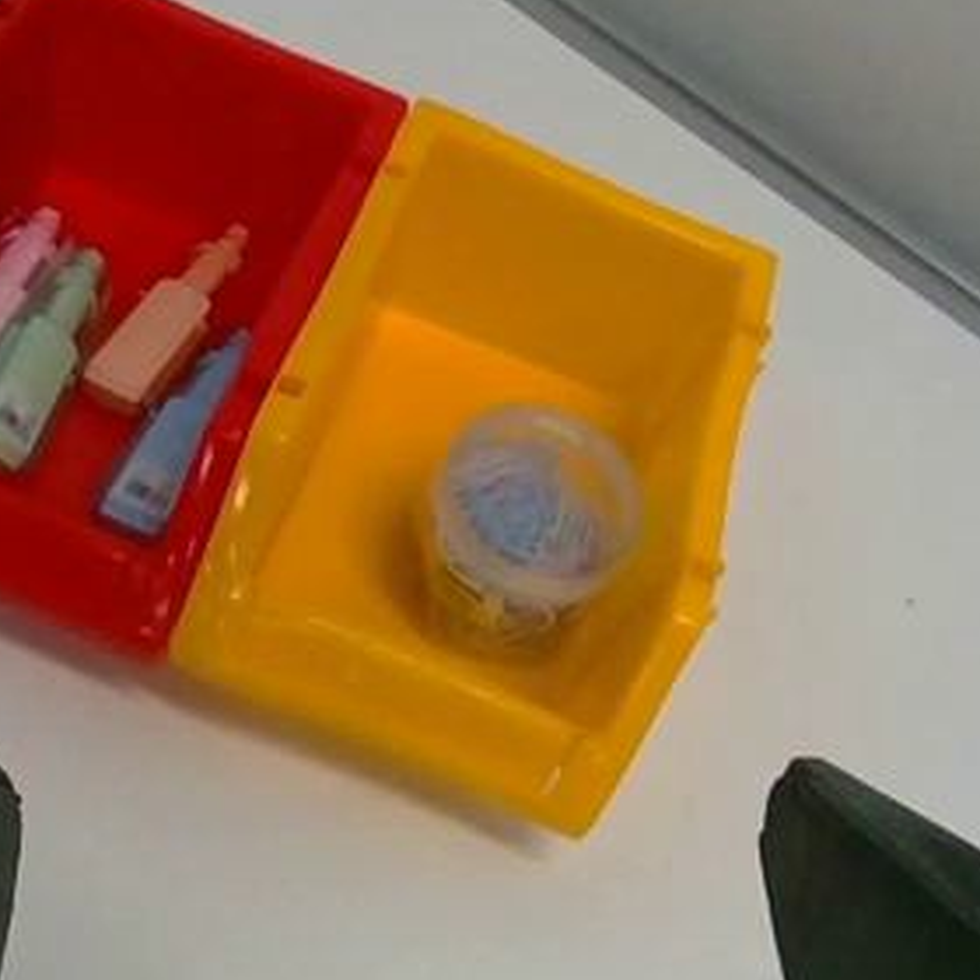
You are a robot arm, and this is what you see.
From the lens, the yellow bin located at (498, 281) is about 44 centimetres away.
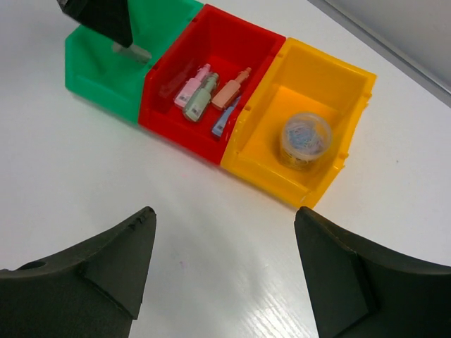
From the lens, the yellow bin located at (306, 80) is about 37 centimetres away.
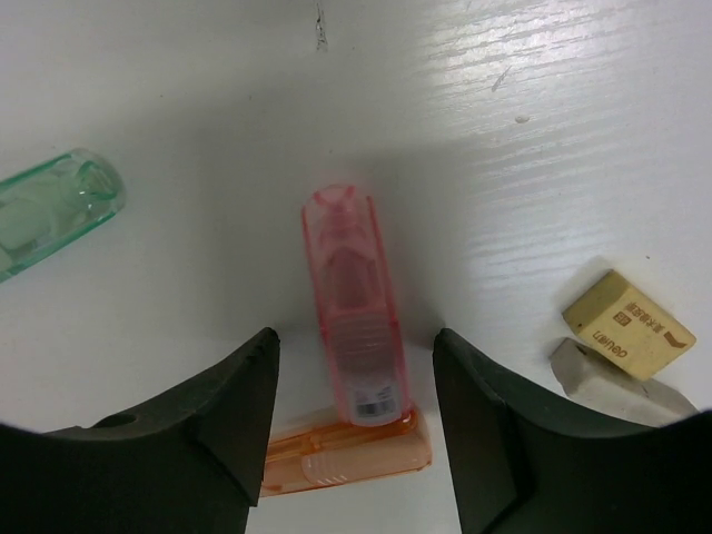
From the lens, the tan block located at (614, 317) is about 13 centimetres away.
